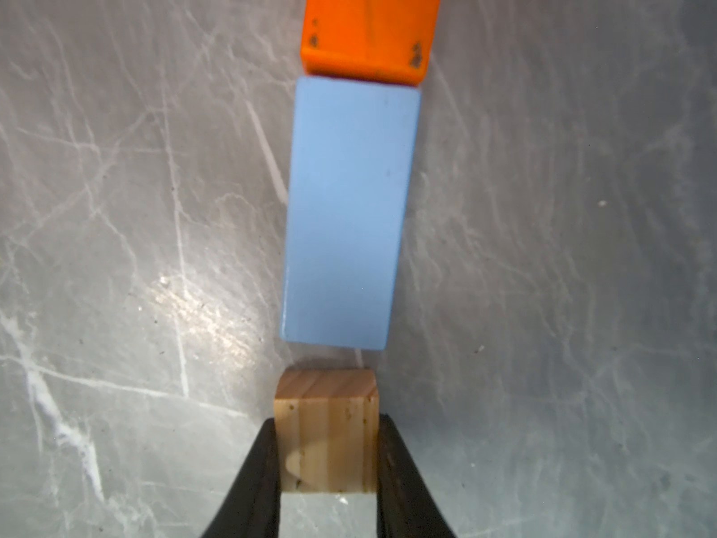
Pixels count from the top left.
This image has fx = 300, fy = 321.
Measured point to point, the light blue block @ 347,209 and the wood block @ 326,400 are 5.0 centimeters apart.
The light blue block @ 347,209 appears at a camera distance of 7.3 centimeters.
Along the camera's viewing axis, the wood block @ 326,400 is 8.4 centimeters out.
